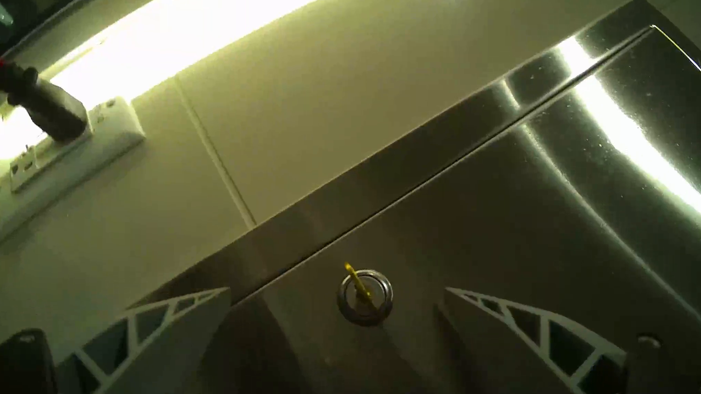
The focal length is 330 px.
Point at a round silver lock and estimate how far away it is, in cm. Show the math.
Position in the image: (367, 306)
Edges: (360, 325), (370, 269)
Apparent size = √((370 − 360)² + (325 − 269)²) = 57 px
Real size ≈ 2.3 cm
Distance = focal length × real size ÷ apparent size = 330 × 2.3 ÷ 57 = 13.3 cm
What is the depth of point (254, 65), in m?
0.195
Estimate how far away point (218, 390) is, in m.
0.127
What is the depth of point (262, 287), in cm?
14.1
